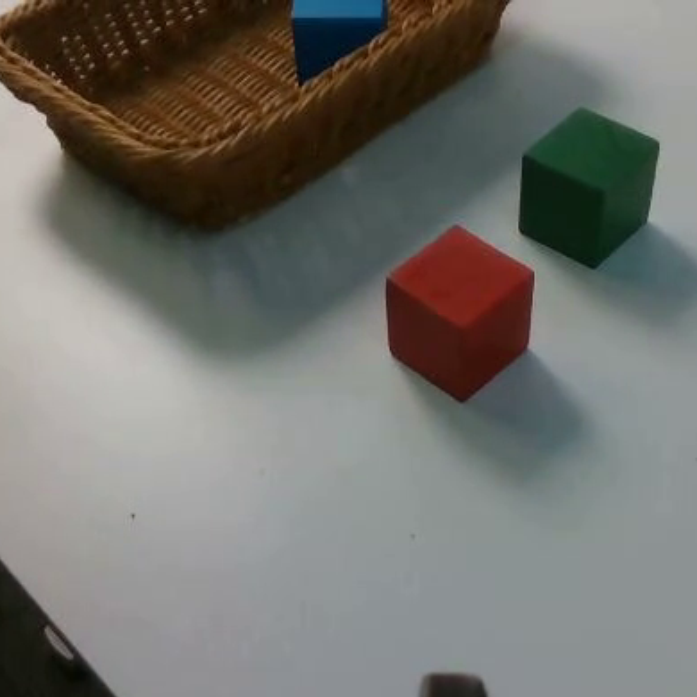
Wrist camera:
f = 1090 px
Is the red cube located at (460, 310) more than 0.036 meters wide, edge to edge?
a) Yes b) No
a
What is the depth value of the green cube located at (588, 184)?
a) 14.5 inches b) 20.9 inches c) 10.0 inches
b
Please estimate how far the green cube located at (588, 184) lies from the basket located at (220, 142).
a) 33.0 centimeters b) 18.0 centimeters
b
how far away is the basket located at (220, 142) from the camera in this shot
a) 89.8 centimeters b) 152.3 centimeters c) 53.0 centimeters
c
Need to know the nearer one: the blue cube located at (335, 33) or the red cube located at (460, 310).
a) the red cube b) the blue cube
a
